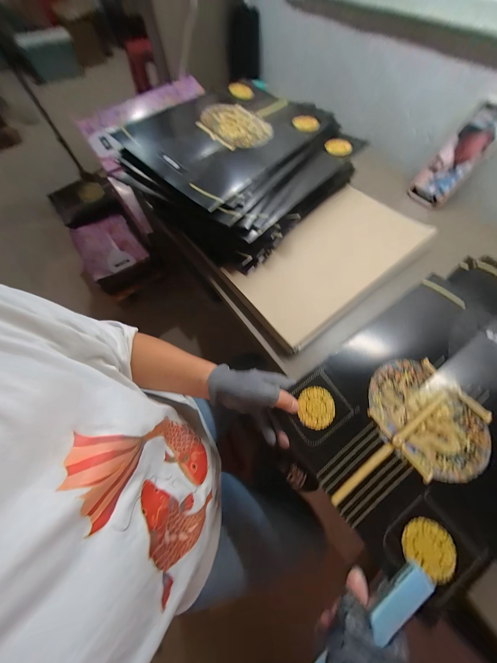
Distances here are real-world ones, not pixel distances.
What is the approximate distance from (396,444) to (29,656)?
0.365 m

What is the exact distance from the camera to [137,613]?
0.554ft

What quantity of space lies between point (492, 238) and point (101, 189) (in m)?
1.767

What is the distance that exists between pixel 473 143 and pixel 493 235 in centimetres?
18.1

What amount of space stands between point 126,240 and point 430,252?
138.5 centimetres

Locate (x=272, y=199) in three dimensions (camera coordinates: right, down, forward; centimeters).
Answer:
(4.4, -24.4, 39.6)

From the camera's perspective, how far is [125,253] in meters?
1.190

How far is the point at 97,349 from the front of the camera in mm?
255

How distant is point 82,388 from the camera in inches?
8.19

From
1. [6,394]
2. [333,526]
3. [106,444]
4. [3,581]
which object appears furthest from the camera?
[333,526]

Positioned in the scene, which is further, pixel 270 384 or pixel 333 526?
pixel 333 526

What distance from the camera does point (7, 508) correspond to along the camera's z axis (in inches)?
5.30

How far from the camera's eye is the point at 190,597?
1.131 feet

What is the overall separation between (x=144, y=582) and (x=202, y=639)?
1116 millimetres

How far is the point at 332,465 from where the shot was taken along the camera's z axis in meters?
0.289

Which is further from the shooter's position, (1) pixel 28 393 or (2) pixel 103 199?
(2) pixel 103 199

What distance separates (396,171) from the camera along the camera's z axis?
0.564 metres

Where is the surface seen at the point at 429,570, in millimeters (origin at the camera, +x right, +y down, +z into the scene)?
(204, 269, 241)

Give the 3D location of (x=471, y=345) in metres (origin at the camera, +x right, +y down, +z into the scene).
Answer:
(0.343, 0.021, 0.329)

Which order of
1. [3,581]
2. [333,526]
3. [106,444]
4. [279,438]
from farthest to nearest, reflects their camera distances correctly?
1. [333,526]
2. [279,438]
3. [106,444]
4. [3,581]

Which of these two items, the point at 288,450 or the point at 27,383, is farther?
the point at 288,450

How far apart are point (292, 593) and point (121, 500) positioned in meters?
1.135

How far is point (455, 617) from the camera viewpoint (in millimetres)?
430
